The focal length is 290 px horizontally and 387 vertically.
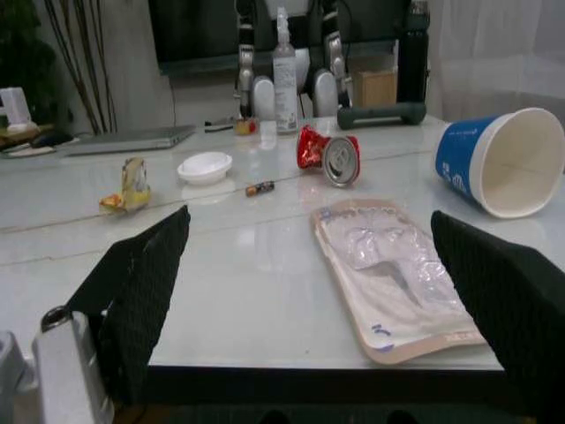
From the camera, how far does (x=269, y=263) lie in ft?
0.91

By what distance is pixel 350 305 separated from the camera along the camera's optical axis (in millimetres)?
214

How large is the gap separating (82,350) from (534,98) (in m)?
1.57

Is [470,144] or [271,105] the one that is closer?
[470,144]

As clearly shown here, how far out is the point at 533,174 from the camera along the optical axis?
0.31 meters

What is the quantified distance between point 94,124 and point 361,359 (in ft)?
9.19

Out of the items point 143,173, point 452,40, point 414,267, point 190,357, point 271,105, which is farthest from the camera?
point 452,40

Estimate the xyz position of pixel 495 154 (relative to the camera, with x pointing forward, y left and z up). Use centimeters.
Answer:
(31.2, -23.5, 5.0)

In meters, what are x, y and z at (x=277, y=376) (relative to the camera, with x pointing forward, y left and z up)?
(0.190, 0.003, -0.081)

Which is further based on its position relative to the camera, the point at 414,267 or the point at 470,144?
the point at 470,144

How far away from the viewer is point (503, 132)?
0.30 m

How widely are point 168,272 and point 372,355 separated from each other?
13.6 centimetres

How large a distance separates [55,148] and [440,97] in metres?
2.00

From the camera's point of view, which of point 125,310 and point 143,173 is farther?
point 143,173

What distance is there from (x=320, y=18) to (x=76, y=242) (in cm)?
102.5

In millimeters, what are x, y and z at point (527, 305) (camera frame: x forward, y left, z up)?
(74, -64, -18)

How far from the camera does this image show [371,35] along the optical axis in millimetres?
2192

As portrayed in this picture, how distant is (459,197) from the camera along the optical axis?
359 millimetres

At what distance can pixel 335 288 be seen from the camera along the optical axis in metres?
0.24

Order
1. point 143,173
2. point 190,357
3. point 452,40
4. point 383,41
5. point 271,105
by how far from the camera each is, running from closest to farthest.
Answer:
1. point 190,357
2. point 143,173
3. point 271,105
4. point 452,40
5. point 383,41

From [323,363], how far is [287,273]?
0.09 meters

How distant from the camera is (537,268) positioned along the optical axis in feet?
0.25

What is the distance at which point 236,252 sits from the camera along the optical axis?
29.9 cm
